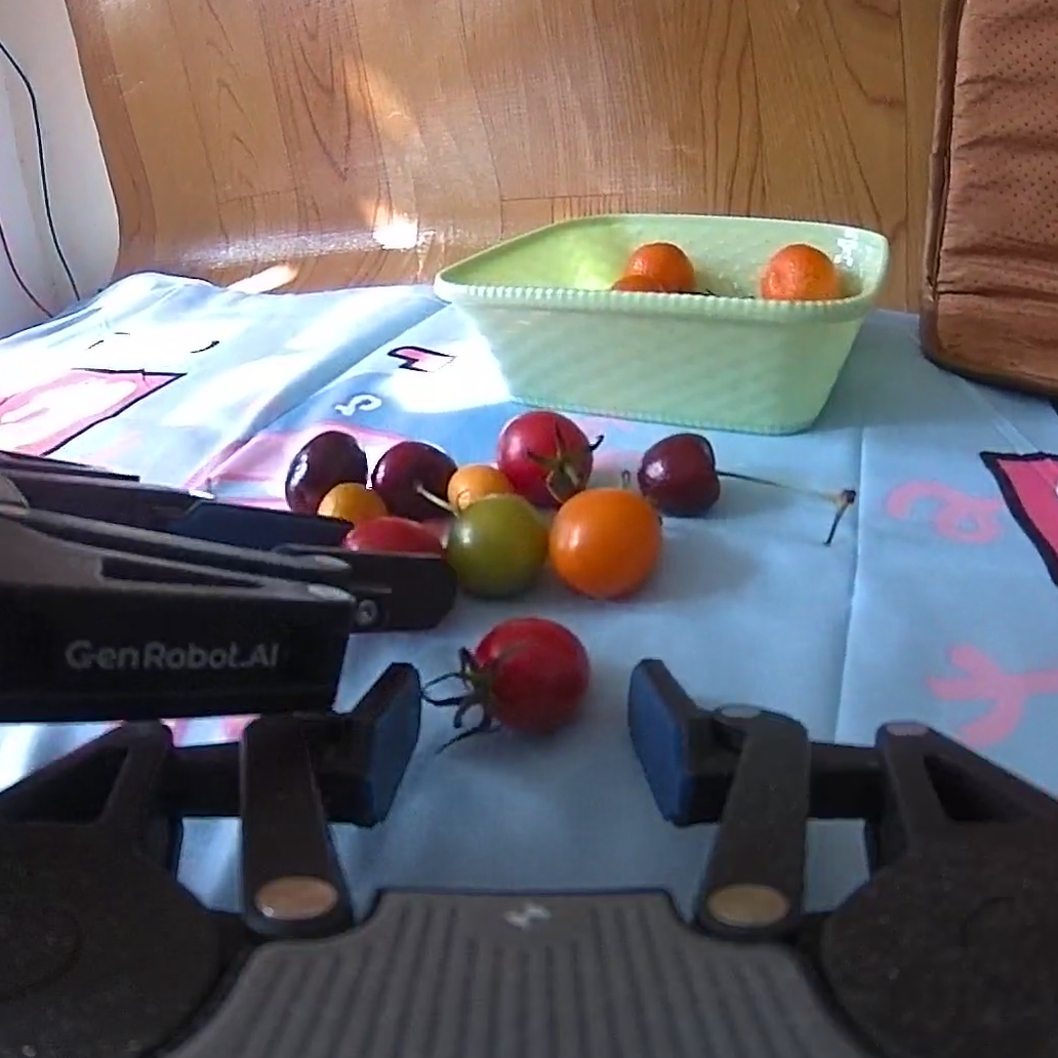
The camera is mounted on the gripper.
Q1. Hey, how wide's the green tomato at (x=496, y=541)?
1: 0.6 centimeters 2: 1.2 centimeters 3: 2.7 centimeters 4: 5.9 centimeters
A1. 3

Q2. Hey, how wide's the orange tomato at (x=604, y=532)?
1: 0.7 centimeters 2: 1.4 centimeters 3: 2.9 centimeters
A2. 3

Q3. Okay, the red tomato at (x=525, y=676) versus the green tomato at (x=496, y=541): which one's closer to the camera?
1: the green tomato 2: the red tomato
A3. 2

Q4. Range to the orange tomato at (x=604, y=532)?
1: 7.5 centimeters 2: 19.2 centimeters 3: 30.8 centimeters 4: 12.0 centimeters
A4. 2

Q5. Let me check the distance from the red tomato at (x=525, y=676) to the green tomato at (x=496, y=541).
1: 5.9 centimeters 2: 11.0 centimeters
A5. 1

